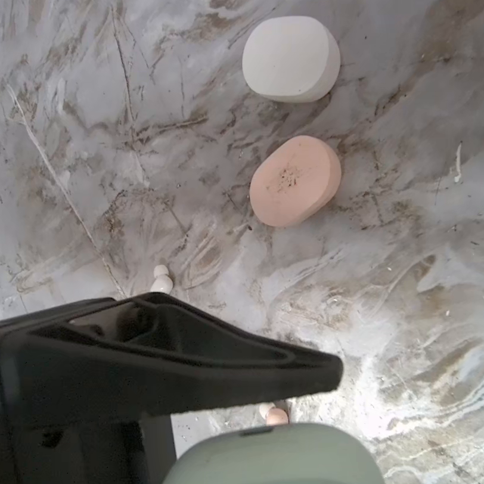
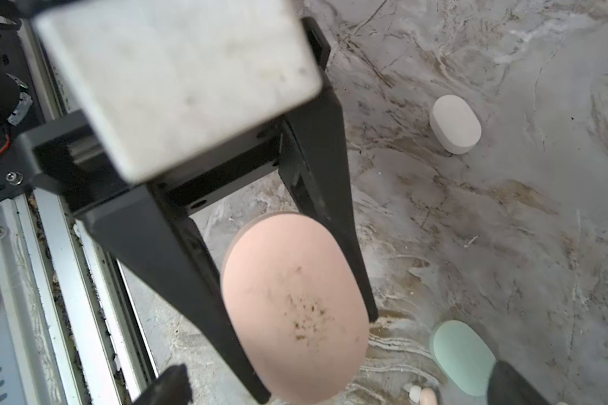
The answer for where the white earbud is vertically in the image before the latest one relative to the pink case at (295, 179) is down.
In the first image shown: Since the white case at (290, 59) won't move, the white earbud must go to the right in the image to meet it.
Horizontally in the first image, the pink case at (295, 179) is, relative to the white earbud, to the right.
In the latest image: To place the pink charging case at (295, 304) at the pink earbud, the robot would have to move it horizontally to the right in the image.
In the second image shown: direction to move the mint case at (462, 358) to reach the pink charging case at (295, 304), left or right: left
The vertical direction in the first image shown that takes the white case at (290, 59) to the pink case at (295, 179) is down.
